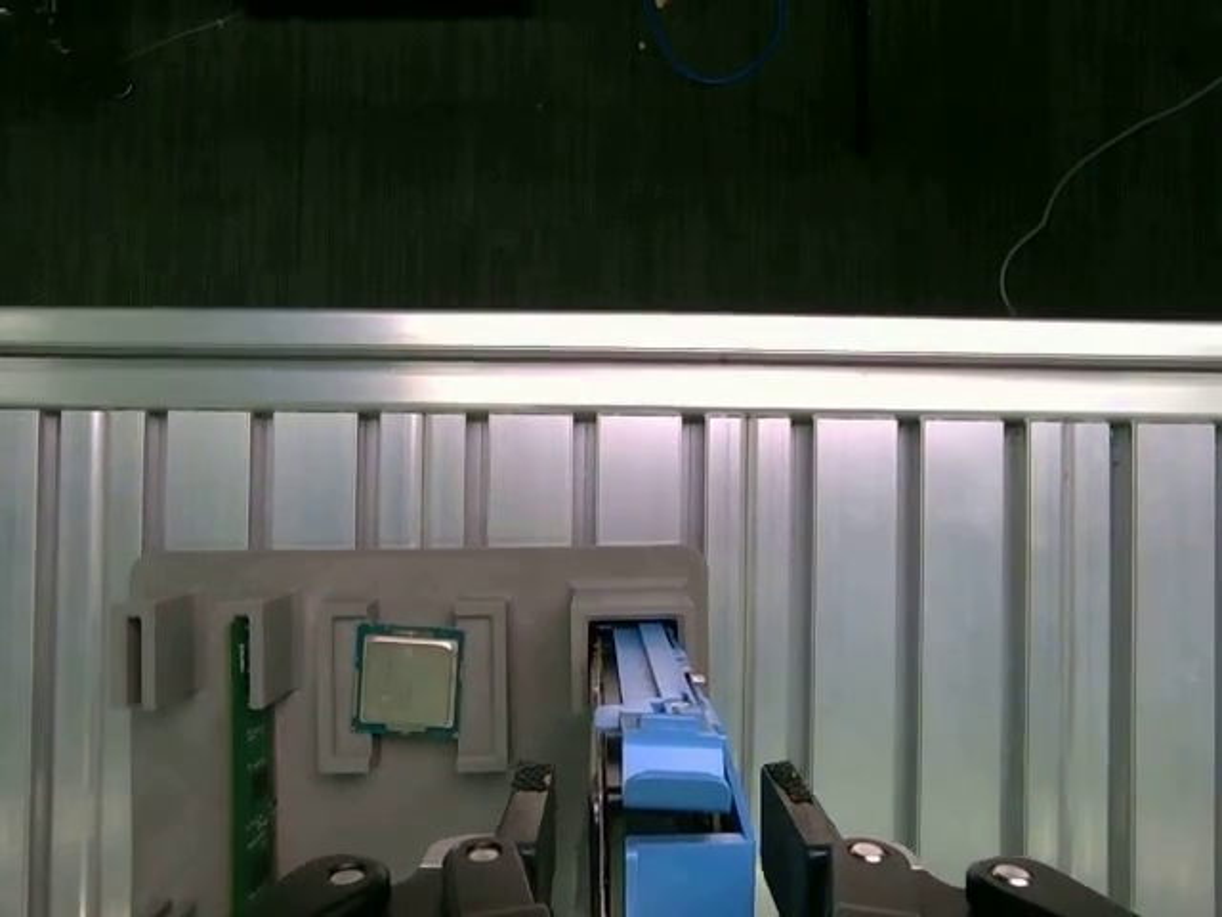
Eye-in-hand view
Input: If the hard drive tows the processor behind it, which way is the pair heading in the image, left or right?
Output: right
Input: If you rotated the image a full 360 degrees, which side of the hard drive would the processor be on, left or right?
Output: left
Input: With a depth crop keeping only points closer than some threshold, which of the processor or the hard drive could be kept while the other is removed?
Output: the hard drive
